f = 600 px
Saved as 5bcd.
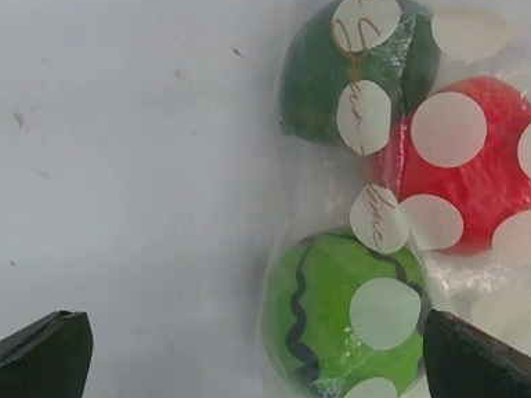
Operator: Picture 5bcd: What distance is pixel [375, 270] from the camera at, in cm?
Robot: Roughly 24.2 centimeters
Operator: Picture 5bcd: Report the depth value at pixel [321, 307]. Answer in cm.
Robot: Roughly 24.2 centimeters
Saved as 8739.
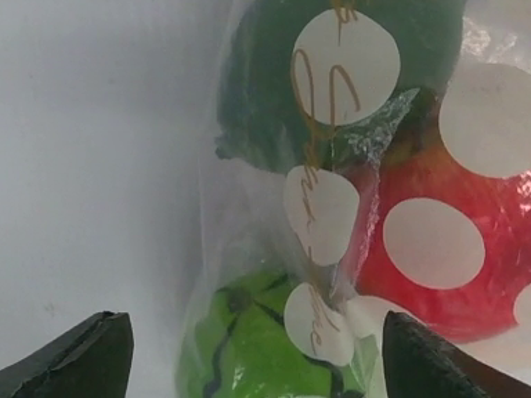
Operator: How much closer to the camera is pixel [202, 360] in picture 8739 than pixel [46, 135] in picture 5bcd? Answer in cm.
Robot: 13.6 centimeters
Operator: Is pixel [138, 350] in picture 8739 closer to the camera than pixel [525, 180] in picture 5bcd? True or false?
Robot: False
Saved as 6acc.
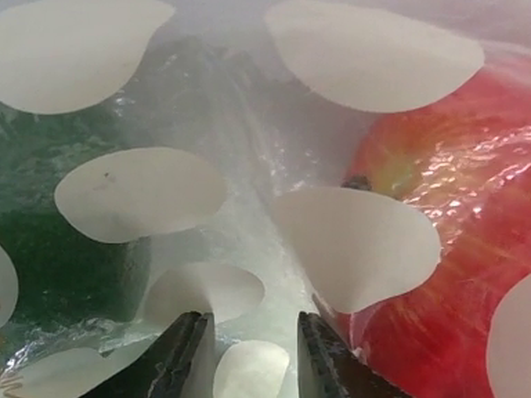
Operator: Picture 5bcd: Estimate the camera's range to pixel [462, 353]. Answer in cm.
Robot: Roughly 12.0 centimeters
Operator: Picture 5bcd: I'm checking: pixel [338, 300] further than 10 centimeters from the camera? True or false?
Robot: True
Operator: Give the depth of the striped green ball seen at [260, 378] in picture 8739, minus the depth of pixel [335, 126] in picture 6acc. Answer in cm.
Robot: 5.8 centimeters
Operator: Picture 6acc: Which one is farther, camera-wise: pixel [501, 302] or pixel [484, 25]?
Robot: Pixel [484, 25]
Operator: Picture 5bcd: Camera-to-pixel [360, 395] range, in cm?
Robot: Roughly 23.6 centimeters
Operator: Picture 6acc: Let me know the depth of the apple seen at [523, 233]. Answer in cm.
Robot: Roughly 13.0 centimeters
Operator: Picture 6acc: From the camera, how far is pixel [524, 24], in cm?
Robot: Roughly 15.2 centimeters
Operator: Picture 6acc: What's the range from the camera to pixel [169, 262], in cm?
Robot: Roughly 13.8 centimeters
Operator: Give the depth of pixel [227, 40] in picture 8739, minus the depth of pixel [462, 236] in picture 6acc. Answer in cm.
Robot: 11.0 centimeters
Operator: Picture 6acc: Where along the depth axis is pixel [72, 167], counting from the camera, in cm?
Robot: Roughly 12.3 centimeters
